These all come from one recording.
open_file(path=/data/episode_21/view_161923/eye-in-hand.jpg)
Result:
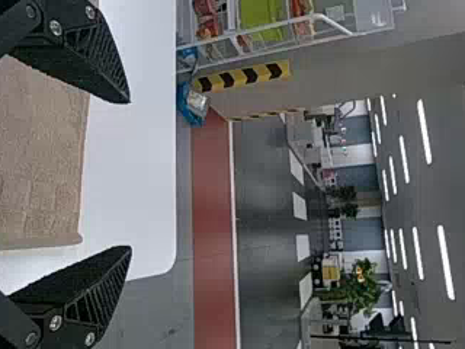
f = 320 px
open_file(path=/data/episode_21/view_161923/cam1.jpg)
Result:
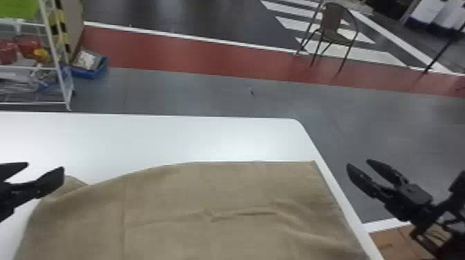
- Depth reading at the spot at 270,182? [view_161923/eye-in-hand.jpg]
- 4.98 m
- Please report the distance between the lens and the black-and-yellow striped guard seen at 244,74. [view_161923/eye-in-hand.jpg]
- 2.40 m
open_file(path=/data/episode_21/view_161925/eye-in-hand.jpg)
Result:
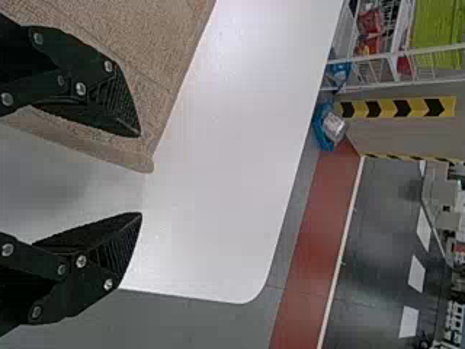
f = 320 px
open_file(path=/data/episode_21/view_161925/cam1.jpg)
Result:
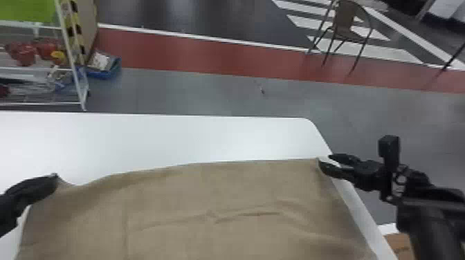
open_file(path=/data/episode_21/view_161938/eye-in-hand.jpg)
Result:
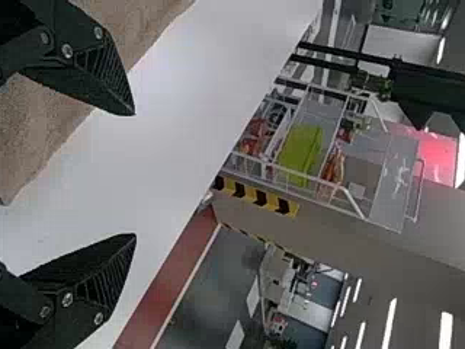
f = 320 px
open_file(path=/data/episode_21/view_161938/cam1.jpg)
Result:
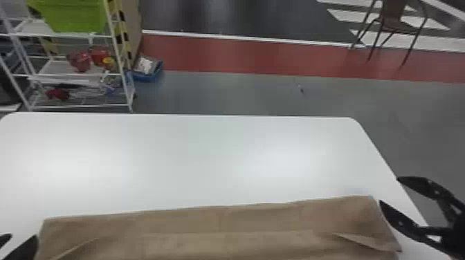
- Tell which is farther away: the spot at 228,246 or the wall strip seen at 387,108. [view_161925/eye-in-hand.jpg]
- The wall strip seen at 387,108
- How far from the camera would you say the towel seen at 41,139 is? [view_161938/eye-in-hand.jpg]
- 0.26 m
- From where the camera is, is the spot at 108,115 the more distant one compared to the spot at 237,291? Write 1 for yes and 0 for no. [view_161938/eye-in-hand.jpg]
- 0
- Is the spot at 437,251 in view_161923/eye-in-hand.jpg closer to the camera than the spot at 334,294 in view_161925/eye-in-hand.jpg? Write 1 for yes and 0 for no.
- 0
